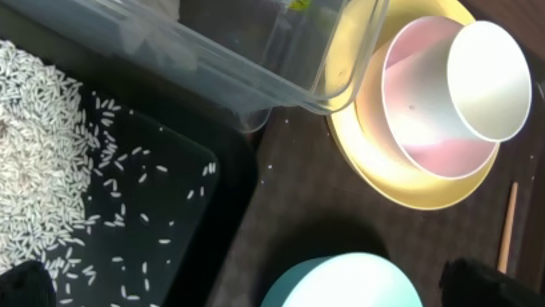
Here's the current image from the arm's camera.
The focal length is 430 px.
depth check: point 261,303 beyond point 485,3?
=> Nope.
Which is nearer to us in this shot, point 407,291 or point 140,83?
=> Point 140,83.
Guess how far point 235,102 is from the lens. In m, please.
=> 0.265 m.
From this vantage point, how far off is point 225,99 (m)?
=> 0.262 m.
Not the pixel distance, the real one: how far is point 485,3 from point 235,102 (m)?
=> 0.301 m.
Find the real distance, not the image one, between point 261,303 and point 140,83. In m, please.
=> 0.166 m.
